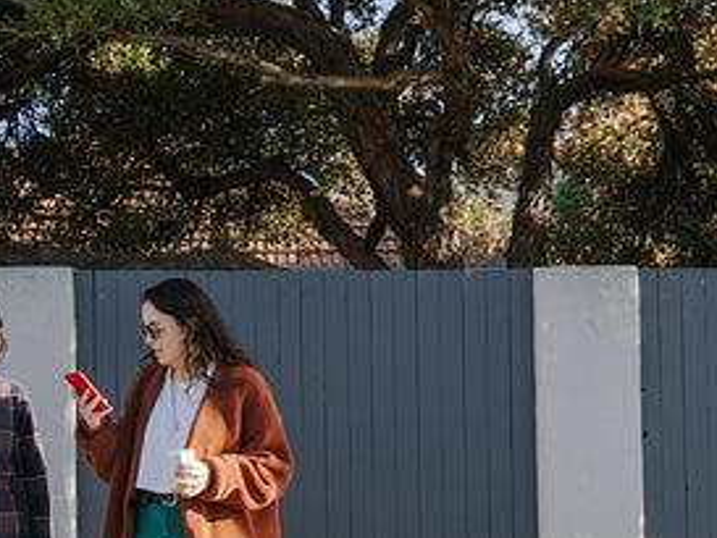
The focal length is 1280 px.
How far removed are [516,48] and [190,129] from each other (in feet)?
7.76

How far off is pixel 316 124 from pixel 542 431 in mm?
4172

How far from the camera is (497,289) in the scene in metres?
5.57

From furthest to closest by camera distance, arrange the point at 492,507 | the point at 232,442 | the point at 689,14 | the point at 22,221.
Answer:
the point at 22,221
the point at 689,14
the point at 492,507
the point at 232,442

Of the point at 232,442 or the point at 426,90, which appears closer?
the point at 232,442

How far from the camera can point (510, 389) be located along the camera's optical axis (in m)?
5.52

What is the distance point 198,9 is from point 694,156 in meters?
4.19

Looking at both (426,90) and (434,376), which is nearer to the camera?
(434,376)

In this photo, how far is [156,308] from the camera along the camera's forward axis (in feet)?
12.7

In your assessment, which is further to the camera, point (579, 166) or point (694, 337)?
point (579, 166)

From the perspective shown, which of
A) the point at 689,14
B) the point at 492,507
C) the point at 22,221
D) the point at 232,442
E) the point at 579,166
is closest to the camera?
the point at 232,442

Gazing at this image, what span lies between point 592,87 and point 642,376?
3626 millimetres

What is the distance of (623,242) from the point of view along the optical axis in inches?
389

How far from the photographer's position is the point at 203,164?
8977mm

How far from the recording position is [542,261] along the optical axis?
30.7 feet

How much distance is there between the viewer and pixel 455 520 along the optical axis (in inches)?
213

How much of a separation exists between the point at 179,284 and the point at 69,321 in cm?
155

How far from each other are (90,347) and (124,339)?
0.49 ft

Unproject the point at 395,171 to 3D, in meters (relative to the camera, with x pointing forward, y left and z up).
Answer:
(8.26, -0.22, 0.61)

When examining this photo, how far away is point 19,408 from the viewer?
13.3 ft

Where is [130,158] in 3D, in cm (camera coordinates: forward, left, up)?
(887, 159, 77)

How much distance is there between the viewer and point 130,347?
5367 mm

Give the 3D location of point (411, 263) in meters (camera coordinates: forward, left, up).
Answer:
(8.42, -0.33, 0.03)
